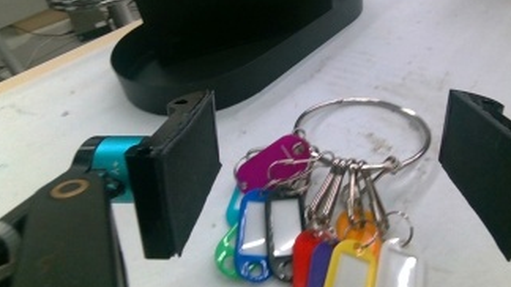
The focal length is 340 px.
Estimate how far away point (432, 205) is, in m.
0.189
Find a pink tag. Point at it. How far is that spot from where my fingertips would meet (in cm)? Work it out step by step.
Where the fingertips would meet: at (329, 131), depth ~ 11.4 cm
Pink tag: at (279, 161), depth ~ 19.5 cm
Ahead = object depth - fingertip depth = 19.5 - 11.4 = 8.1 cm
Right of the fingertips ~ -2.1 cm
Down from the fingertips ~ 2.3 cm
Straight-line distance = sqrt(ahead**2 + right**2 + down**2) = sqrt(8.1**2 + (-2.1)**2 + 2.3**2) = 8.7 cm
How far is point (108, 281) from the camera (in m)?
0.046
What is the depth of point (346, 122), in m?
0.248
